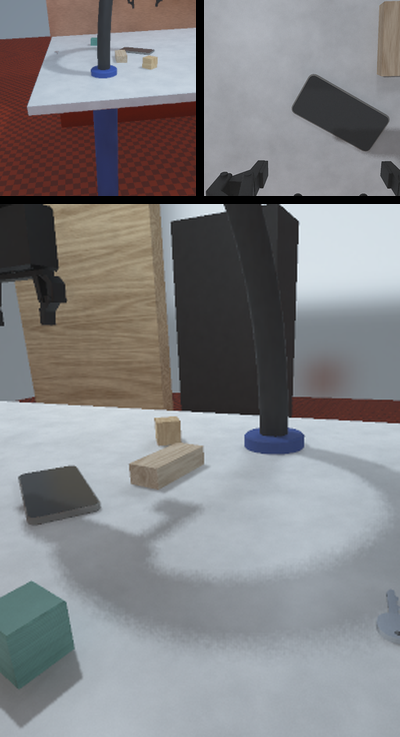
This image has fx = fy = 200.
**Question:** I'd like the distance from the camera to the block located at (x=395, y=38).
**Answer:** ~27.7 cm

**Question:** Relative to the camera, is the point at (x=376, y=42) nearer than the point at (x=240, y=114)? True or false?
**Answer:** True

**Question:** how far is it the block located at (x=395, y=38) to the phone located at (x=339, y=113)
**Answer:** ~14.0 cm

**Question:** I want to know how far the point at (x=291, y=55) is from the camera.
**Answer:** ~32.2 cm

**Question:** Depth to the phone located at (x=339, y=113), please.
**Answer:** ~32.8 cm

